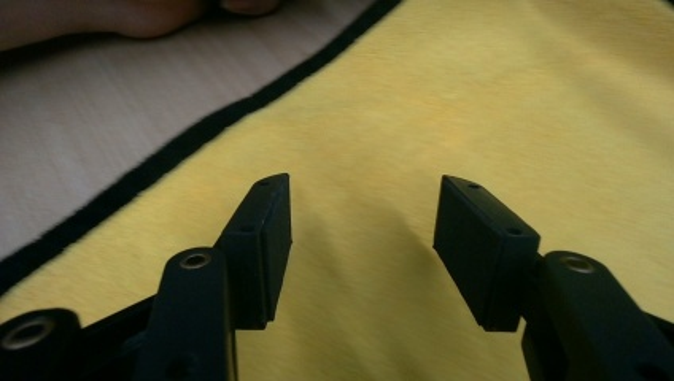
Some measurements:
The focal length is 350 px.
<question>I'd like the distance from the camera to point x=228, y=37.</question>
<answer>0.173 meters or so.</answer>
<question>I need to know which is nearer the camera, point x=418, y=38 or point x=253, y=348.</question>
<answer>The nearer one is point x=253, y=348.</answer>
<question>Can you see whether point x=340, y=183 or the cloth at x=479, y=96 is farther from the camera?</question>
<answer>The more distant is the cloth at x=479, y=96.</answer>
